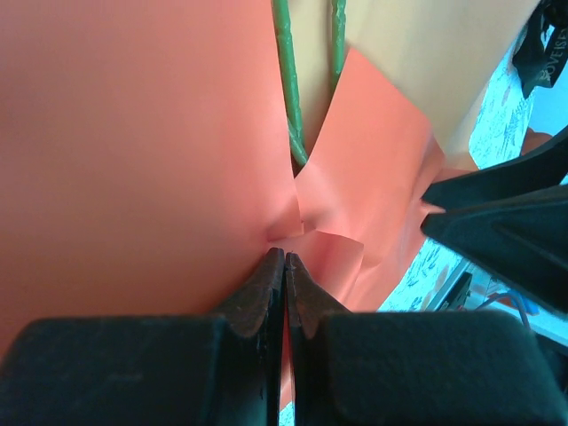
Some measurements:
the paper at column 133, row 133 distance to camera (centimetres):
9.1
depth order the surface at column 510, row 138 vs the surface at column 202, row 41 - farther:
surface at column 510, row 138
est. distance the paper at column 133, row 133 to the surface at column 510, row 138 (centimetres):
49.2
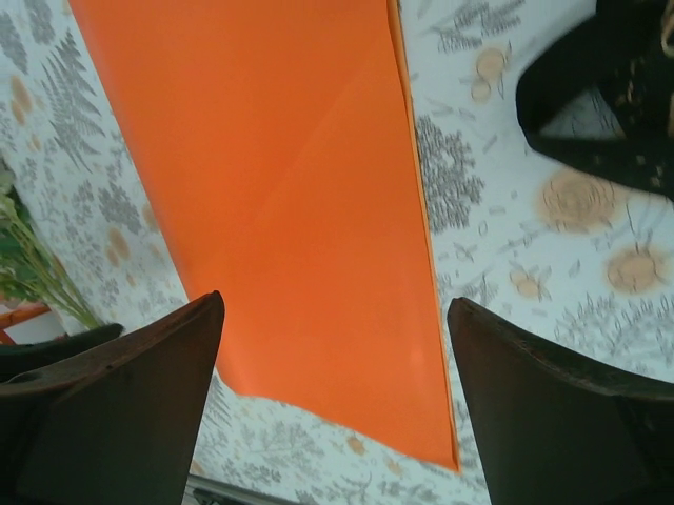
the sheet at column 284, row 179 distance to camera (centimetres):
27.2
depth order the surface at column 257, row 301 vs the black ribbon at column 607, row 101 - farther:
surface at column 257, row 301
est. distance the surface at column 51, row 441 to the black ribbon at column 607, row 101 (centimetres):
18.7
